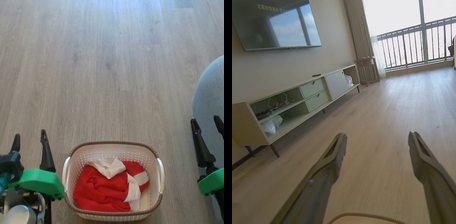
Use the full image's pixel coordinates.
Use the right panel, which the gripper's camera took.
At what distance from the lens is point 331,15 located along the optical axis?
2.884m

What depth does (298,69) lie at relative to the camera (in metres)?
2.116

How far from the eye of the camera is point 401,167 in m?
0.824

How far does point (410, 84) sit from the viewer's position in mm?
2408

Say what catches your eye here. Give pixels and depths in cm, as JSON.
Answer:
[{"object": "balcony railing", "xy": [420, 40], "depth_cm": 315.4}, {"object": "television", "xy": [273, 23], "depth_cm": 177.5}]

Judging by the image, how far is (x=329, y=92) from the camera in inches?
79.40

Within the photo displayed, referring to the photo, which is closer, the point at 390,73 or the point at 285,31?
the point at 285,31

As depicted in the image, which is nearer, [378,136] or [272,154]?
[378,136]

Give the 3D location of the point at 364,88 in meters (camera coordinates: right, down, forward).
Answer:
(0.414, -0.487, 3.112)

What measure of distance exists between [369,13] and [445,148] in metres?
3.427

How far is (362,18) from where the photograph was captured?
3.236 m

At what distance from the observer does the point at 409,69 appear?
334.7cm

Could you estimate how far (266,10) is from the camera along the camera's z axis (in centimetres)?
172.6

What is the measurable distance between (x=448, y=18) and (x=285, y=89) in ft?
11.088

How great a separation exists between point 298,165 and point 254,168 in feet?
1.374

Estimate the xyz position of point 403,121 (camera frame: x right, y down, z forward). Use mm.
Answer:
(528, 87, 1312)

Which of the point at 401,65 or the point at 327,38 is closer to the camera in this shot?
the point at 327,38

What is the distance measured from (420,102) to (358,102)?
90.1cm
